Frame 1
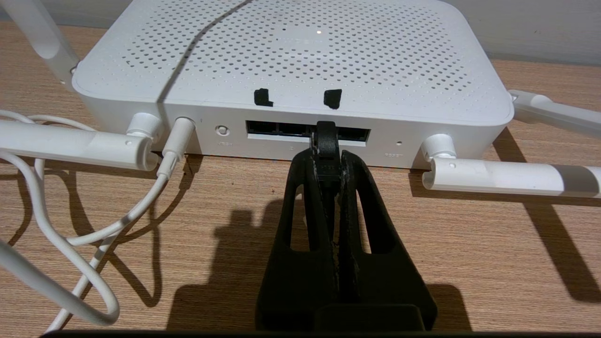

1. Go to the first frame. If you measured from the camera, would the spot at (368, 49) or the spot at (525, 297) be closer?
the spot at (525, 297)
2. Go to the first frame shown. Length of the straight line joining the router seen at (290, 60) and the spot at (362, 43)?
2 in
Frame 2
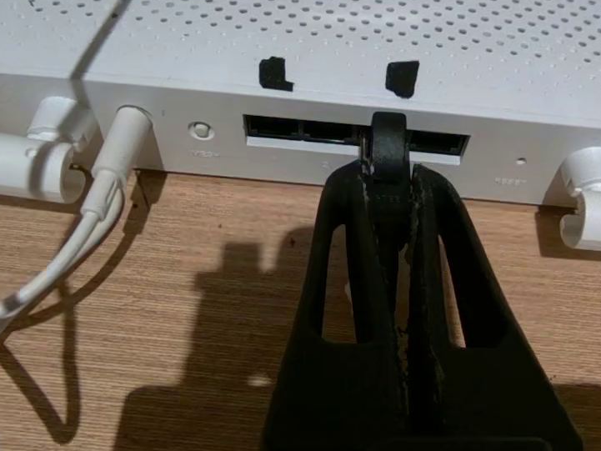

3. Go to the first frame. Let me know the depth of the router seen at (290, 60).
6 in
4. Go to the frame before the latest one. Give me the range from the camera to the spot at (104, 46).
6 in
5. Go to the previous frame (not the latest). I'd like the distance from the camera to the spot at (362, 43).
7 in
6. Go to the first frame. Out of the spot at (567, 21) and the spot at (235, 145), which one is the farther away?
the spot at (567, 21)
